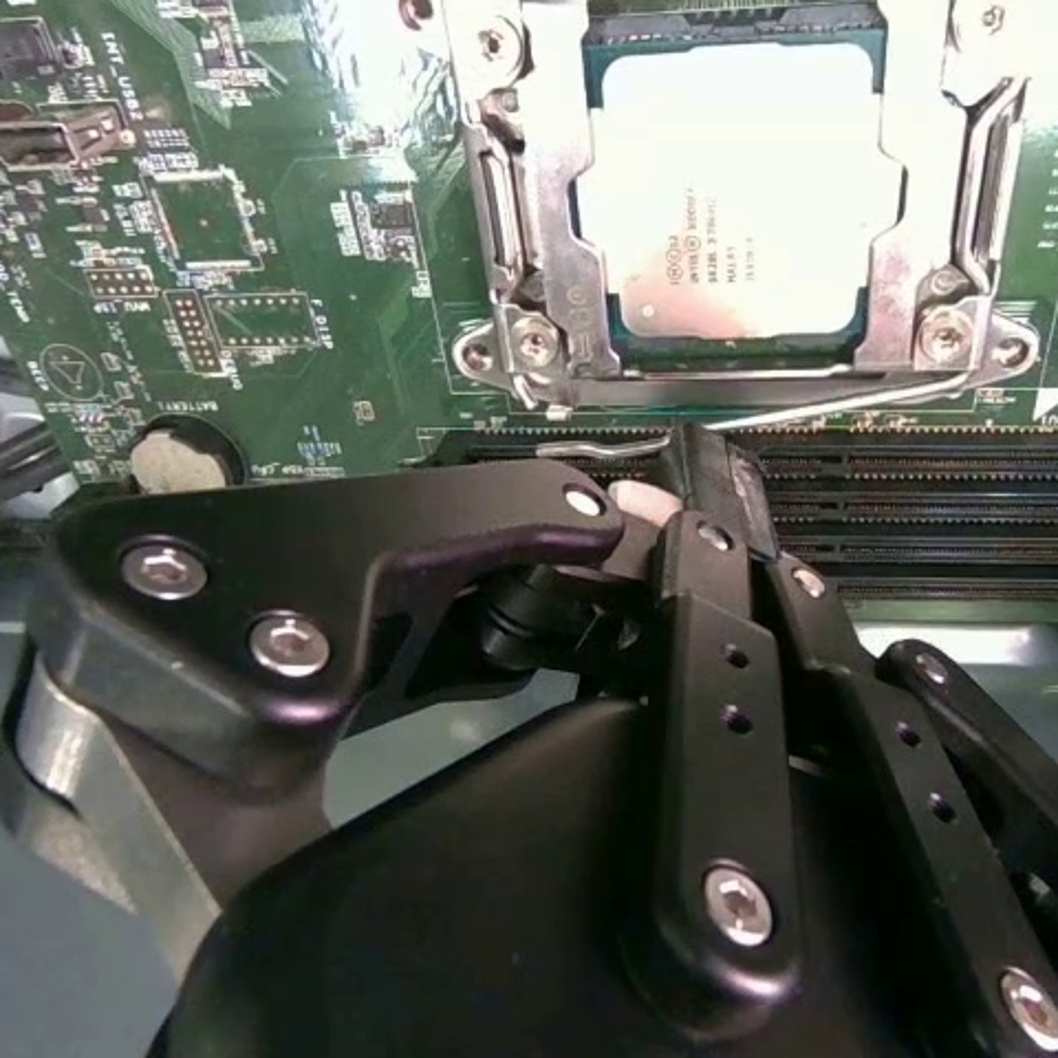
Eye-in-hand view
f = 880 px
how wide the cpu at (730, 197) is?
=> Close to 50 millimetres.
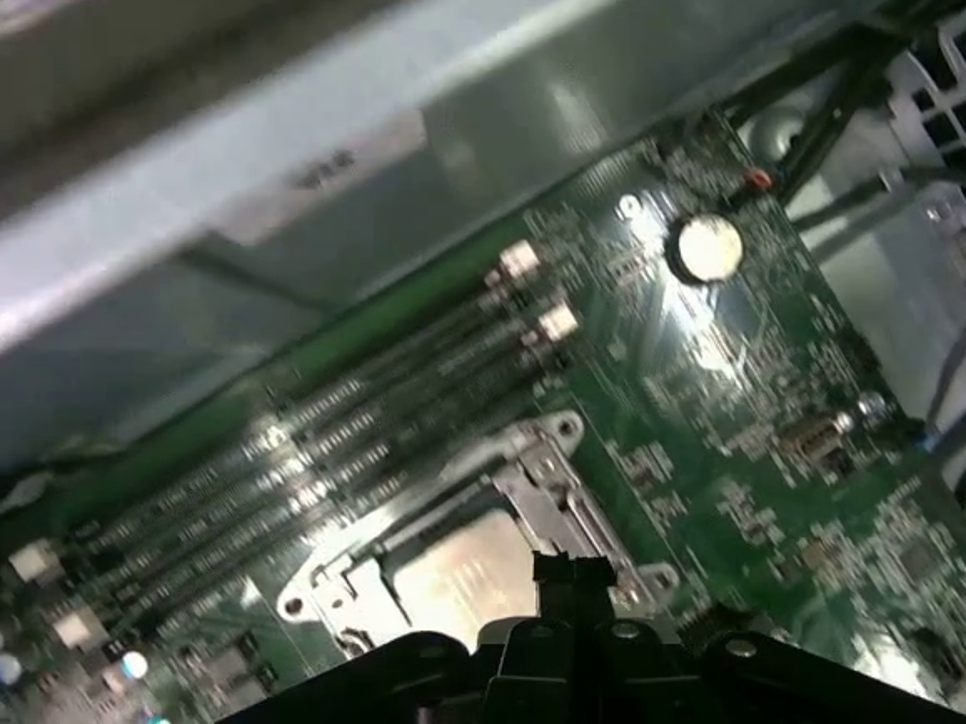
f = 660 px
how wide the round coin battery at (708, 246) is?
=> Close to 23 millimetres.
